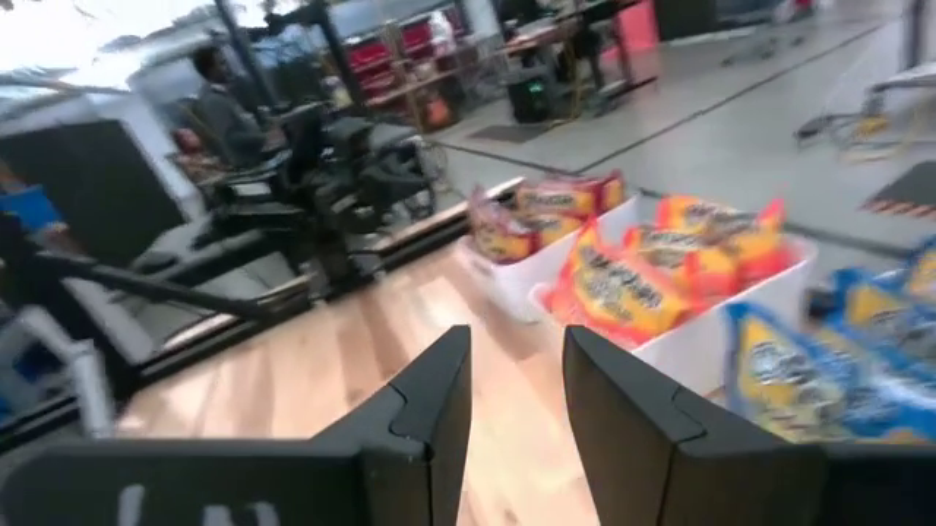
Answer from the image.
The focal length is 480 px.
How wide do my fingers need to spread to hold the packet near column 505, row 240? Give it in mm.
56
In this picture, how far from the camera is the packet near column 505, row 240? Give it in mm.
519
